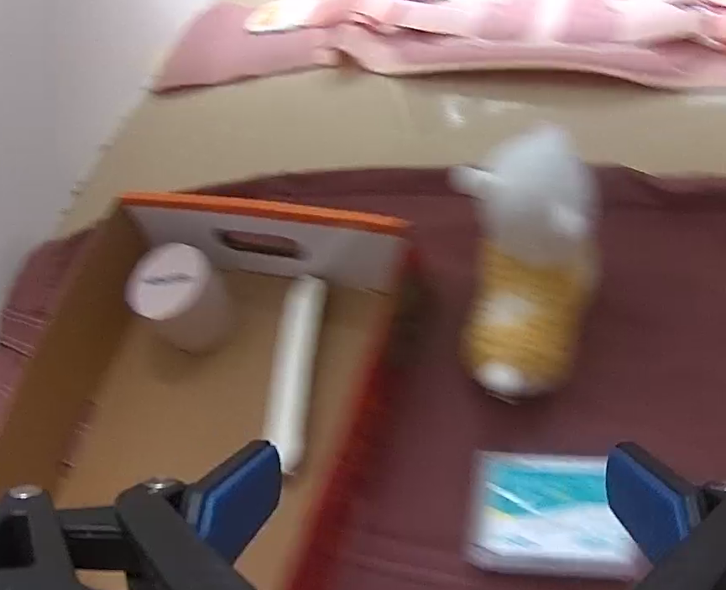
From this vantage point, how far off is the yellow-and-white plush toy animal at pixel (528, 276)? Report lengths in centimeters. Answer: About 30.4 centimeters
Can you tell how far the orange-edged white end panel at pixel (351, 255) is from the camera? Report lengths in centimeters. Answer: About 36.5 centimeters
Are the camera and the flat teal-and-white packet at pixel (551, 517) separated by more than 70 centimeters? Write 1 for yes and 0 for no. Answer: 0
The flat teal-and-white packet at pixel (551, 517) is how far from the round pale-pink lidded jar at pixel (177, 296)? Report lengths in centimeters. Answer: About 25.0 centimeters
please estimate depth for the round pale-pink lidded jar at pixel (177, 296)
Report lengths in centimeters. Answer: About 37.5 centimeters
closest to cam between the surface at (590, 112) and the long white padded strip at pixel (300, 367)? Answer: The long white padded strip at pixel (300, 367)
